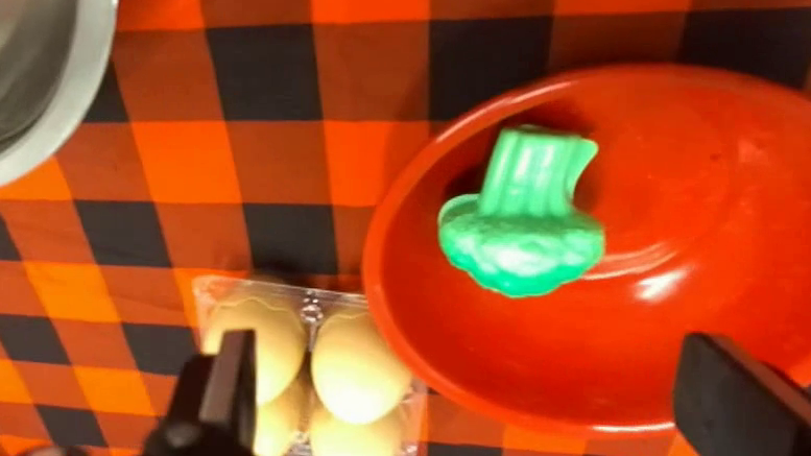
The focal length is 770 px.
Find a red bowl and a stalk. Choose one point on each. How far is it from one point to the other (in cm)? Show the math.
Red bowl: at (756, 312), depth ≈ 27.5 cm
Stalk: at (535, 170), depth ≈ 25.9 cm
Difference in the image plane ≈ 9.7 cm
Depth difference = 27.5 − 25.9 = 1.6 cm
Distance = √(difference in the image plane² + depth difference²) = √(9.7² + 1.6²) = 9.8 cm
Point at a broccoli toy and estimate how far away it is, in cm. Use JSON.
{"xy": [520, 214], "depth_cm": 26.1}
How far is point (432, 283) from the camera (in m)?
0.302
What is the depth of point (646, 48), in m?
0.252
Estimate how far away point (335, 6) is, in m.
0.263
